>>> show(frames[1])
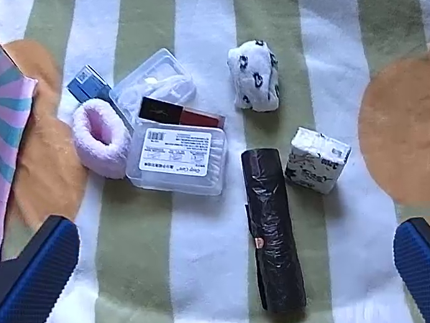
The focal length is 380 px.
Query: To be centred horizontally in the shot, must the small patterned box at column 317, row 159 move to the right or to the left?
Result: left
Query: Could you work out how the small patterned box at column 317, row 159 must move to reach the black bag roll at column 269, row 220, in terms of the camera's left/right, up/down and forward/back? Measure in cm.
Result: 3.8 left, then 5.5 down, then 1.5 forward
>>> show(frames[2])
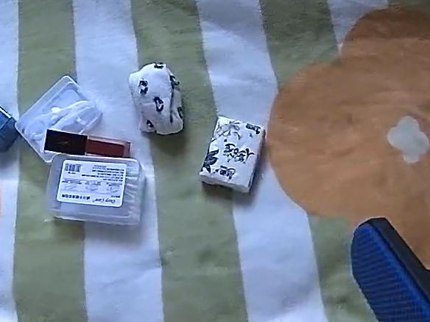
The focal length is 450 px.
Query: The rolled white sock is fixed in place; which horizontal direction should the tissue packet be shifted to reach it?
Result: left
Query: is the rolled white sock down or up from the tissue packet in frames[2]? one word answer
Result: up
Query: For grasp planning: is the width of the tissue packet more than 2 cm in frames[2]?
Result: yes
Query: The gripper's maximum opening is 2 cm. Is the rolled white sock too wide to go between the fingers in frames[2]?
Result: yes
